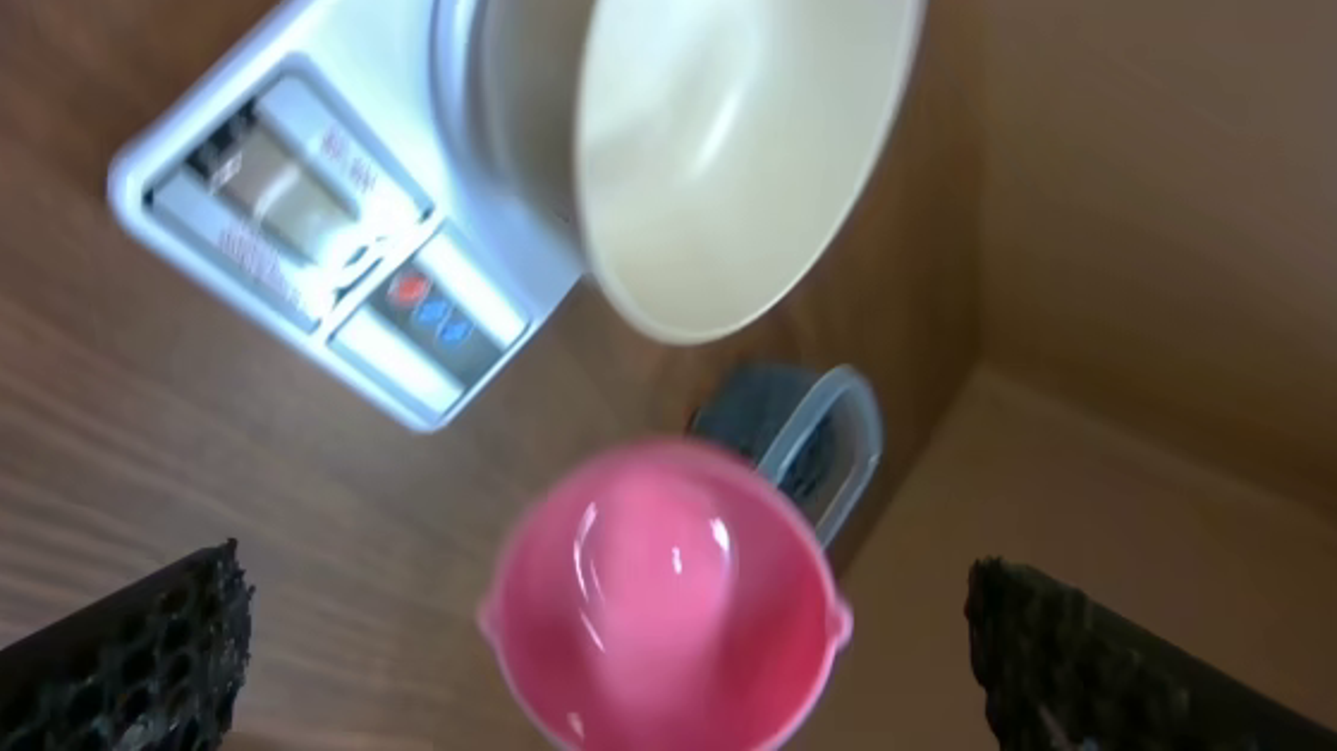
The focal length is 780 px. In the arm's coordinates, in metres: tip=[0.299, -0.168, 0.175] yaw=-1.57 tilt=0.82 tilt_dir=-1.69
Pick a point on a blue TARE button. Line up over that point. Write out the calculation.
Blue TARE button: at (458, 328)
Going straight down, the gripper lands at: (128, 212)
Error right in the image ≈ 0.090 m
Error up in the image ≈ -0.073 m
Image right, in the arm's axes = (cos(yaw), sin(yaw)) = (cos(-1.57), sin(-1.57)) = (0.001, -1.000)
Image up, in the arm's axes = (-sin(yaw), cos(yaw)) = (1.000, 0.001)
Move = error right × image right + error up × image up = 0.090 × (0.001, -1.000) + (-0.073) × (1.000, 0.001) = (-0.073, -0.090) m
Goal = tip + move = (0.299, -0.168) + (-0.073, -0.090) = (0.226, -0.258) m
Distance to move = √((-0.073)² + (-0.090)²) = 0.116 m
Lined up before moving (within 0.02 m)? 0.116 ≥ 0.02, so no
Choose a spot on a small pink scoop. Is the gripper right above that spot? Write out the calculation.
Small pink scoop: at (663, 615)
Going straight down, the gripper lands at: (128, 212)
Error right in the image ≈ 0.046 m
Error up in the image ≈ -0.071 m
Image right, in the arm's axes = (cos(yaw), sin(yaw)) = (cos(-1.57), sin(-1.57)) = (0.001, -1.000)
Image up, in the arm's axes = (-sin(yaw), cos(yaw)) = (1.000, 0.001)
Move = error right × image right + error up × image up = 0.046 × (0.001, -1.000) + (-0.071) × (1.000, 0.001) = (-0.071, -0.046) m
Goal = tip + move = (0.299, -0.168) + (-0.071, -0.046) = (0.228, -0.214) m
Distance to move = √((-0.071)² + (-0.046)²) = 0.085 m
Lined up (within 0.02 m)? 0.085 ≥ 0.02, so no
